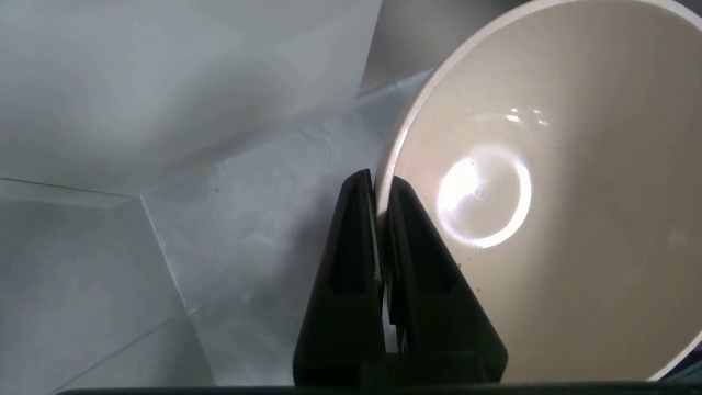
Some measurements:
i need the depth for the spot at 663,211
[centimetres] 15.2 cm.
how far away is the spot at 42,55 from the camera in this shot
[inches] Roughly 7.6 in from the viewpoint.
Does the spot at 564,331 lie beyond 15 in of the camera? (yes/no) No
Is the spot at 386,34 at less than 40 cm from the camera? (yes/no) No
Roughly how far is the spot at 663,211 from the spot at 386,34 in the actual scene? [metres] Close to 0.537 m.
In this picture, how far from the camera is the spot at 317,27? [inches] About 11.6 in from the camera.
